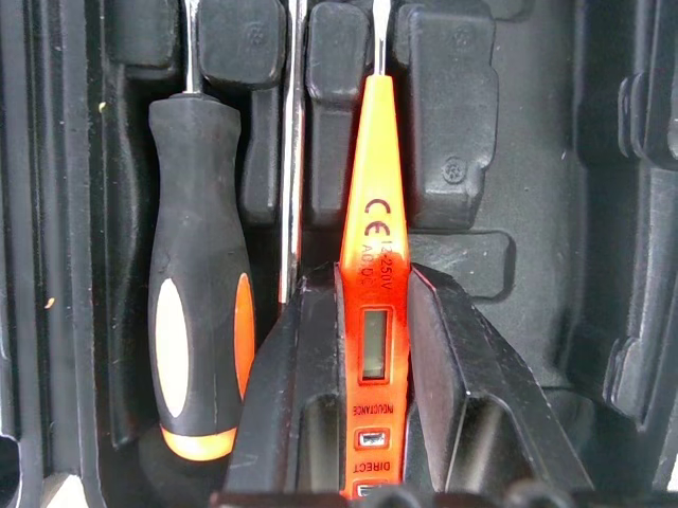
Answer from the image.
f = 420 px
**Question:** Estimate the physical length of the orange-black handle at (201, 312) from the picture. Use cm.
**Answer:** about 7.8cm

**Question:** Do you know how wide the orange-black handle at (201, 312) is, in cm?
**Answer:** about 2.0cm

